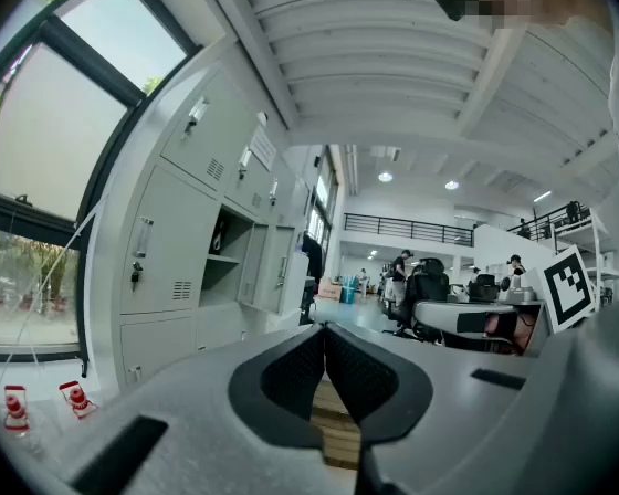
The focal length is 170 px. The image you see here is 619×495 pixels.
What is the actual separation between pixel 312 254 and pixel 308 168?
1456mm

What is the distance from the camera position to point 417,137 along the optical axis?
4.342 feet

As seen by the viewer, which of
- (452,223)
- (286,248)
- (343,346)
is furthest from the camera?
(452,223)

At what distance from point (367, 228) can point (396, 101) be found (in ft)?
14.649

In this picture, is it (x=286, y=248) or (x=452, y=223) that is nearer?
(x=286, y=248)

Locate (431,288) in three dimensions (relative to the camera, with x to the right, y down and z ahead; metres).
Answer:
(1.237, 0.434, 1.444)

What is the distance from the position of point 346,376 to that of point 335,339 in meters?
0.022

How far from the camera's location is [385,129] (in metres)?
1.413

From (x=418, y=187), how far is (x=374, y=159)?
6.540 feet

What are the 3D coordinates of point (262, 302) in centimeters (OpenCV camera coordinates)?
(-22.0, 25.6, 75.1)

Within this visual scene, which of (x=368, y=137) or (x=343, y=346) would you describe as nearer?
(x=343, y=346)

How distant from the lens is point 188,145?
1.390 feet

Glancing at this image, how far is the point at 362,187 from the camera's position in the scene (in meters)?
5.471

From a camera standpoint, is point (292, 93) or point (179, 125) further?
point (292, 93)

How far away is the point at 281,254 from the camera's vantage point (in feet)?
2.520

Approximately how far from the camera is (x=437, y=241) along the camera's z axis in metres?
5.064

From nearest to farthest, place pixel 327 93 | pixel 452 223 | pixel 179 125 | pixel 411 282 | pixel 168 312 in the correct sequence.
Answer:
pixel 179 125
pixel 168 312
pixel 327 93
pixel 411 282
pixel 452 223

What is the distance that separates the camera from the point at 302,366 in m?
0.081

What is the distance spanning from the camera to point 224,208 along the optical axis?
2.163ft

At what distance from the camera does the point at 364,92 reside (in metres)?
1.225

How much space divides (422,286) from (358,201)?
448.1 cm

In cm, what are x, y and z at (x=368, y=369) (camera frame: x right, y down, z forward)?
(2.7, 5.7, 6.6)

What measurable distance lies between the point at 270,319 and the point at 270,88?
2.015 meters
